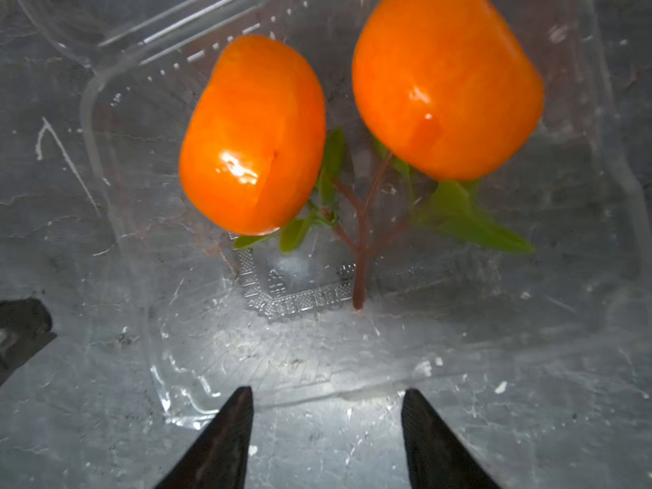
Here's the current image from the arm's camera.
which way should the gripper go, right or left, to line up with the orange located at (x=251, y=157)?

left

If the gripper were moved 4 cm forward, would its fingertips stop short of the orange located at (x=251, y=157)? Yes or no?

no

In the photo, compared with the container located at (x=248, y=316), is the orange located at (x=251, y=157) down or up?

up

Looking across the image horizontally, which side of the container located at (x=248, y=316) are the gripper fingers on?

right

Does the container located at (x=248, y=316) have to move farther from or closer to the camera to get to the orange located at (x=251, y=157)?

closer

